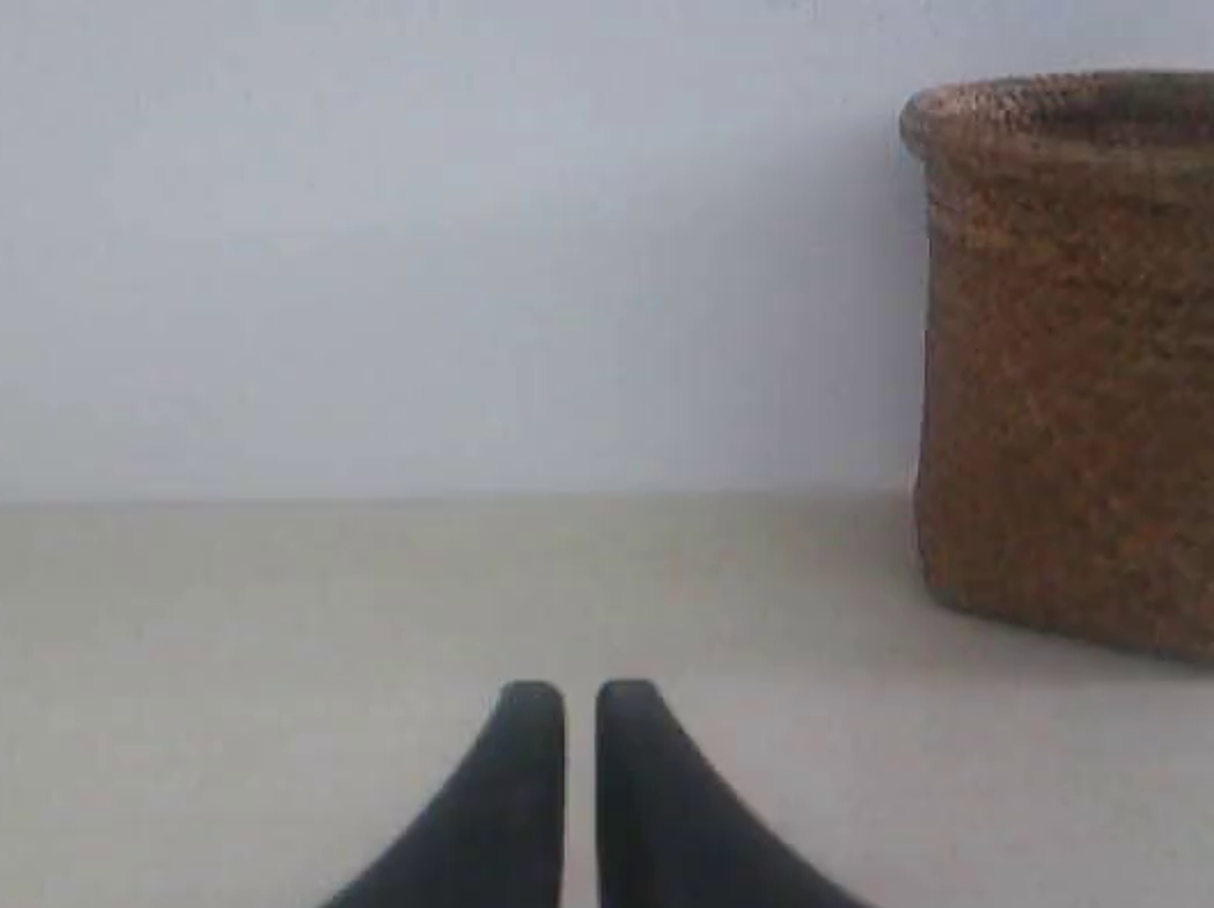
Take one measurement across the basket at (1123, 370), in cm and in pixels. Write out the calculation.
Actual size ≈ 30.4 cm
Edges: (1111, 72), (1111, 645)
Size in the image = 645 − 72 = 573 px
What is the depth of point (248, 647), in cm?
55.0
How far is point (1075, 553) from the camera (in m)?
0.520
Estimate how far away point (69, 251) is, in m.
0.631
